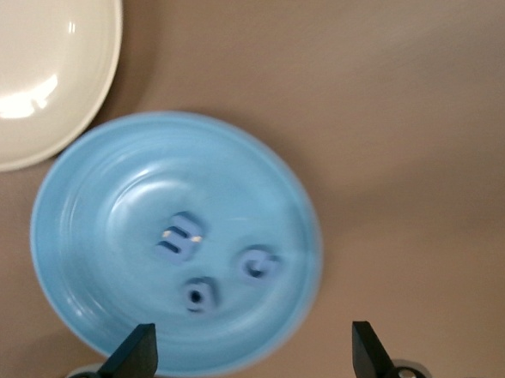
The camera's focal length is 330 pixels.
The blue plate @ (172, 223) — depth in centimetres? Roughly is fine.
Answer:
25
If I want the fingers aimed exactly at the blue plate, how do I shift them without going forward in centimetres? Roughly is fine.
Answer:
7 to the left and 4 up
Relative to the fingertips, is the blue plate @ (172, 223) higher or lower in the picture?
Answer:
higher
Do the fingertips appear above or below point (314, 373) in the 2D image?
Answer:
above
